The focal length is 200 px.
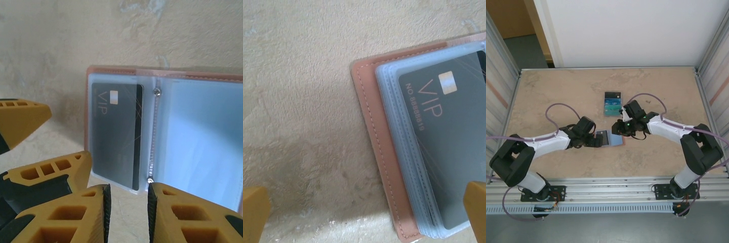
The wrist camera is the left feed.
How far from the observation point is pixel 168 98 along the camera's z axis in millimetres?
137

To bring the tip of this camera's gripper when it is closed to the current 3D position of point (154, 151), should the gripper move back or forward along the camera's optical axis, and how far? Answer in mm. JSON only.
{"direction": "forward", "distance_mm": 58}

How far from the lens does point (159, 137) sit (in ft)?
0.480

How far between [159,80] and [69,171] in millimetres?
93

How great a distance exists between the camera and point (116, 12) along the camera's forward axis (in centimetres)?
16.5

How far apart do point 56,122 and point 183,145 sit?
16.7 cm

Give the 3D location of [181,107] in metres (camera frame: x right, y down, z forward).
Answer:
(0.040, -0.009, 0.132)

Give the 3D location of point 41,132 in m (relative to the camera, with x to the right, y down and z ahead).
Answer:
(-0.110, 0.015, 0.277)

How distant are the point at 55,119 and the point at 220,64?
19.4 cm

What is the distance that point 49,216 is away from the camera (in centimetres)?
6.5

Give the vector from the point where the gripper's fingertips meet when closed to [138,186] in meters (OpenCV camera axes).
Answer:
(0.010, 0.020, 0.069)

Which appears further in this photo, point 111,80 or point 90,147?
point 90,147

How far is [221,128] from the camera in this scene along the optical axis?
119mm

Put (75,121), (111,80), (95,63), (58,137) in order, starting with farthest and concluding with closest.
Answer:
(58,137) → (75,121) → (95,63) → (111,80)

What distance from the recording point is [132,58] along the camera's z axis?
162 mm

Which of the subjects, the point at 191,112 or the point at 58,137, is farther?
the point at 58,137

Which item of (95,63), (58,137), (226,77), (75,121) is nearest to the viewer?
(226,77)

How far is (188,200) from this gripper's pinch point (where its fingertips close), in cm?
3.0

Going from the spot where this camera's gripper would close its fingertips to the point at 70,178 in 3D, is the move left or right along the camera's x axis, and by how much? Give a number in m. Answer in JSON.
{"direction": "left", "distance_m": 0.039}

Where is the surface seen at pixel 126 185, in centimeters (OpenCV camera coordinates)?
(0.5, 5.4, 17.0)

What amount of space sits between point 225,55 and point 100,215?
4.45 inches

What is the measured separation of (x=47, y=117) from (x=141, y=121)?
0.444 ft

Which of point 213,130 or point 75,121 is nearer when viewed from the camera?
point 213,130

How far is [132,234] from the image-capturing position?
0.197 meters

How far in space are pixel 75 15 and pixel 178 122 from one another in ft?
0.486

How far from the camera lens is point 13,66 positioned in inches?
11.73

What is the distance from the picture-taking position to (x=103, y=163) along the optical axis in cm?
18.5
